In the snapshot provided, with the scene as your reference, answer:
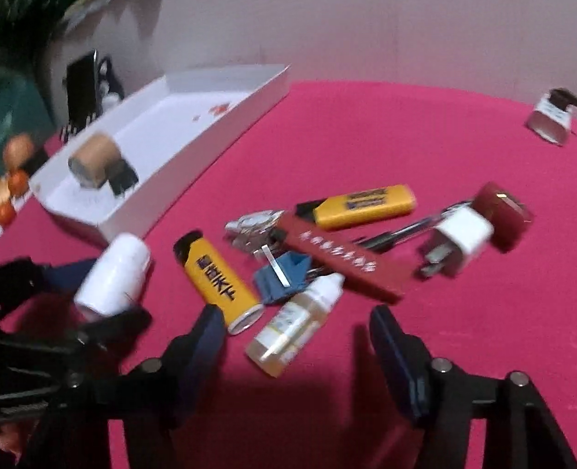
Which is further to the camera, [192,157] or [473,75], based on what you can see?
[473,75]

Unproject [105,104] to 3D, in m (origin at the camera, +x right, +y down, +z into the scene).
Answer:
(-0.328, -0.230, 0.390)

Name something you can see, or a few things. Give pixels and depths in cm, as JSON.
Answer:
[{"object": "white charger plug", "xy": [460, 240], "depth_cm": 12.9}, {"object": "small dropper bottle", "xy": [294, 323], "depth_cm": 12.5}, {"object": "yellow lighter", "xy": [216, 277], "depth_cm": 15.7}, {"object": "dark red block", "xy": [502, 209], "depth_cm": 13.9}, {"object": "red flat box", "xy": [336, 258], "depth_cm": 14.4}, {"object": "blue binder clip", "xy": [282, 275], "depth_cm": 14.7}]

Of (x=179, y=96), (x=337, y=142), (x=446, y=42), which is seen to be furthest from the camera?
(x=179, y=96)

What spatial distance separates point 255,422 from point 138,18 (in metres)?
0.559

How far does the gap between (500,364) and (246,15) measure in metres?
0.470

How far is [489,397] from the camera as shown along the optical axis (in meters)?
0.060

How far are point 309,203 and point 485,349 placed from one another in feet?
0.459

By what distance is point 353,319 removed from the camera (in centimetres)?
14.1

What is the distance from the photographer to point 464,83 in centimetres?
30.8

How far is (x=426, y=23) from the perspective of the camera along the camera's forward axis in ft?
0.872

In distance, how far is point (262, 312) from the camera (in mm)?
148

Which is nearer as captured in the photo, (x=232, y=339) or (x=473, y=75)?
(x=232, y=339)

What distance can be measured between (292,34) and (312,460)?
44.8 cm

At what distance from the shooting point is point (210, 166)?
0.258 metres

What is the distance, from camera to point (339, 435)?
0.103 m

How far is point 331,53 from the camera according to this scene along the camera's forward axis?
13.32 inches

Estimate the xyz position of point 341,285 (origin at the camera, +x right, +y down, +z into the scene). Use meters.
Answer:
(0.030, 0.029, 0.155)
